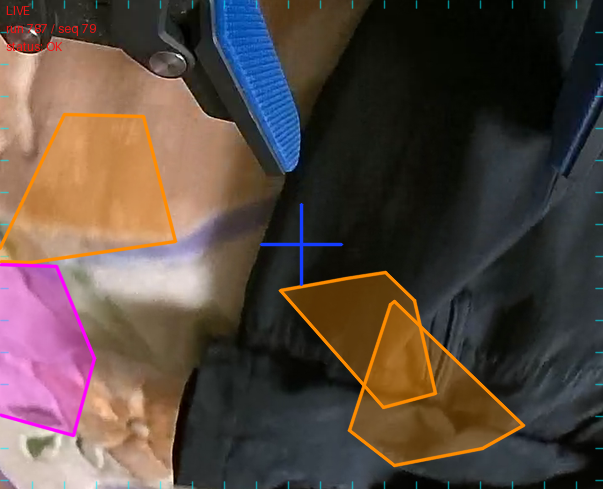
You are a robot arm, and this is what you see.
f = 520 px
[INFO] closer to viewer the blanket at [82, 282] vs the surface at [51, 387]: The blanket at [82, 282].
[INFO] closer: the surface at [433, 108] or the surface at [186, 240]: The surface at [433, 108].
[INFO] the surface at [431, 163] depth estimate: 13.7 cm.
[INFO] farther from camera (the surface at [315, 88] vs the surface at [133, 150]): The surface at [133, 150].
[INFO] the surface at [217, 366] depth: 21.2 cm.
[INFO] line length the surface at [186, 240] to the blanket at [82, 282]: 6.8 cm.
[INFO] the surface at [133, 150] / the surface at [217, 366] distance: 9.1 cm.
